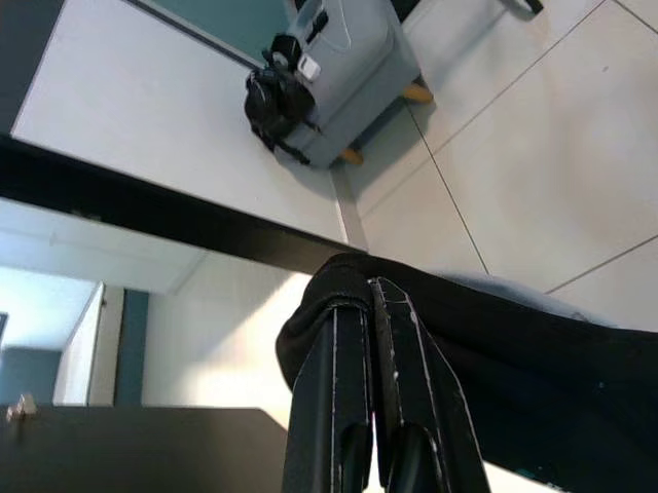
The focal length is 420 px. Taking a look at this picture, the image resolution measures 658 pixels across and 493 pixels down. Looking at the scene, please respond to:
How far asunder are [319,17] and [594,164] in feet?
2.62

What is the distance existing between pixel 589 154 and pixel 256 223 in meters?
0.74

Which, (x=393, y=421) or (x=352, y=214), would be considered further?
(x=352, y=214)

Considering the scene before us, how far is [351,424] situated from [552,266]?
89.4cm

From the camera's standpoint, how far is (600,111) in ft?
2.75

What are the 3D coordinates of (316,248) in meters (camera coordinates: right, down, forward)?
(-0.043, 0.006, 1.136)

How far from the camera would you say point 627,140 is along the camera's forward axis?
0.80 meters

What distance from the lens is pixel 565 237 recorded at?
83.5 centimetres

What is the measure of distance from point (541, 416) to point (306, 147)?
3.665 feet

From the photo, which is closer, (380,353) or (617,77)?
(380,353)

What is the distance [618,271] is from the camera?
77.0 cm

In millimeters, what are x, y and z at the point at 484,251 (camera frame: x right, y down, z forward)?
(339, 12, 929)

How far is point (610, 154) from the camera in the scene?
0.81 m

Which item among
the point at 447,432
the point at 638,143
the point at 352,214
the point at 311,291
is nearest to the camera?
the point at 447,432

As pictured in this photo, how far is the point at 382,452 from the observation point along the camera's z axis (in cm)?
6.3

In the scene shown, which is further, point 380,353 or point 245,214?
point 245,214

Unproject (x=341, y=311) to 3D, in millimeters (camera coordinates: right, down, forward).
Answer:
(2, 13, 84)

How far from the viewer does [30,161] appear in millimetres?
816

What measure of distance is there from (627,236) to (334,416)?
896mm

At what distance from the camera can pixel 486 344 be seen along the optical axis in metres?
0.11

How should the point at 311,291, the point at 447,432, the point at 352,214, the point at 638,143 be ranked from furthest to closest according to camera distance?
the point at 352,214, the point at 638,143, the point at 311,291, the point at 447,432

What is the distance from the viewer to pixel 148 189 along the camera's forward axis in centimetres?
91.0

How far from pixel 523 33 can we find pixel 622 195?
0.48 metres
